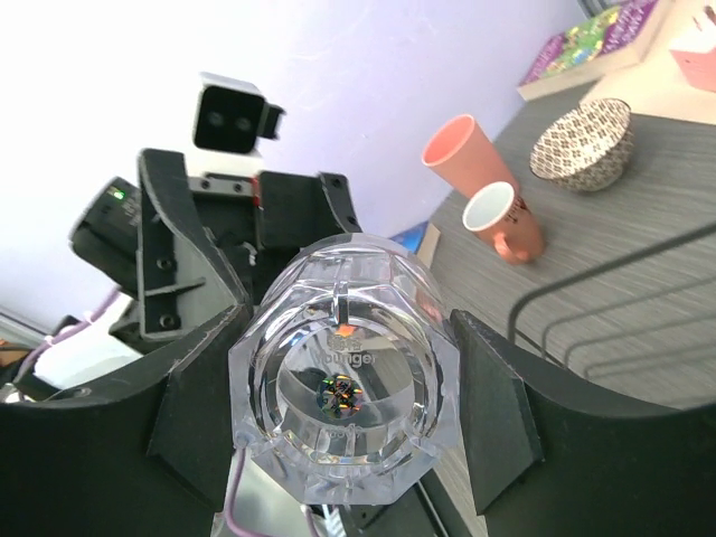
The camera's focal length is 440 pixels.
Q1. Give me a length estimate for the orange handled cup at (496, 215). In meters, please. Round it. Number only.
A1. 0.10

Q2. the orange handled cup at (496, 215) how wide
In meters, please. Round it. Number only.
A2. 0.06

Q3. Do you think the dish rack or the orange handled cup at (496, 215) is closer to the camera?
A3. dish rack

